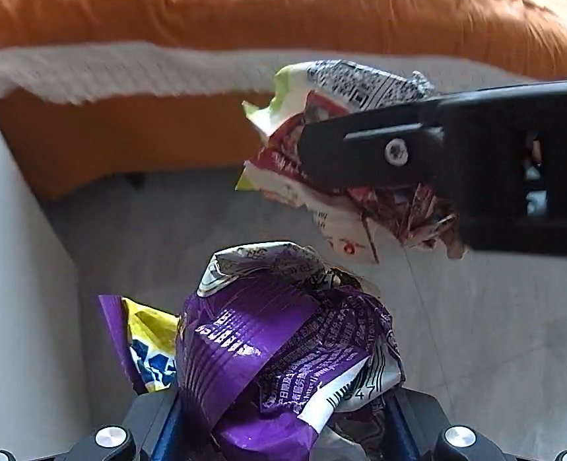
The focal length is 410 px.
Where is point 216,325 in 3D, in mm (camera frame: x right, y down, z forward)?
(-15, 22, 90)

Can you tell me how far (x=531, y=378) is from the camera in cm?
82.9

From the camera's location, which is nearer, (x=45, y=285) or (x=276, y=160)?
(x=276, y=160)

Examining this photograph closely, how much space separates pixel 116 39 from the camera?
0.44m

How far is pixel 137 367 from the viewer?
12.7cm

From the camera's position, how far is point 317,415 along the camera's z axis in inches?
3.05

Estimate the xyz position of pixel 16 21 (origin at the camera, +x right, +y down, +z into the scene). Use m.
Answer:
(-0.326, -0.267, 0.374)

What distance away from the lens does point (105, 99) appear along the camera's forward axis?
51.2 cm

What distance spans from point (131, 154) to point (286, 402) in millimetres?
655

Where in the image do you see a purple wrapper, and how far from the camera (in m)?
[280,376], 0.085 m

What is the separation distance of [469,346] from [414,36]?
2.195 ft

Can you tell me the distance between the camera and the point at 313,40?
1.746ft

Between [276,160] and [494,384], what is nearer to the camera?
[276,160]

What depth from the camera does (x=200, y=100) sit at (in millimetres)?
578

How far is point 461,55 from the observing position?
598 mm

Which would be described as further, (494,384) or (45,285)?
(494,384)

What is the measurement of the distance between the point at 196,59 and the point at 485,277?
83.7cm

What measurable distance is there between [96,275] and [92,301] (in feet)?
0.18
